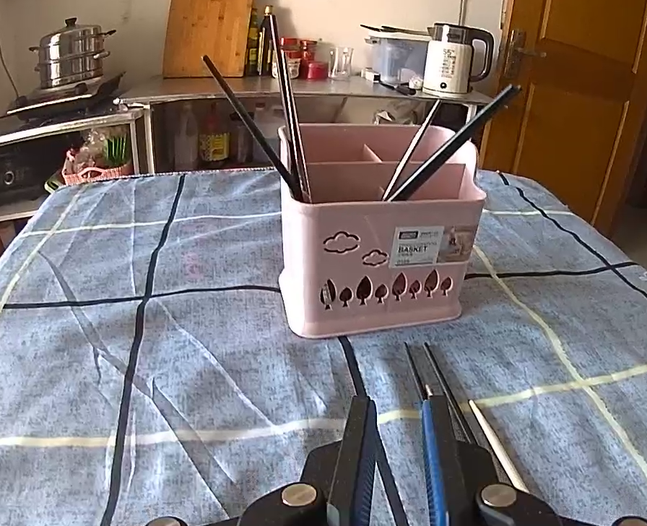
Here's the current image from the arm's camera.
depth check: the blue checked cloth seen at <120, 367> vs the white kettle seen at <453, 60>, which is farther
Answer in a sentence.

That's the white kettle.

How far away from the viewer does the cutting board seen at <211, 20> sit? Tell me briefly.

Maybe 1400 millimeters.

Could you estimate how far the steamer pot seen at <73, 53> is from the camera? Tell me briefly.

Maybe 1137 millimeters.

Looking at this photo, what's the depth of the pink utensil basket seen at <380, 259>? Tell me briefly.

Depth: 322 millimeters.

Is the distance from the camera to the wooden door seen at <590, 27> greater than the distance to point <643, 410>? (yes/no)

Yes

How far off is the cutting board seen at <211, 20> from the pink utensil basket seen at <380, 259>? Tell me briefly.

Best guess: 1461 millimeters.

How far off is point <158, 91> from whoever took this picture? Tell me briefly.

Maybe 1231 millimeters.

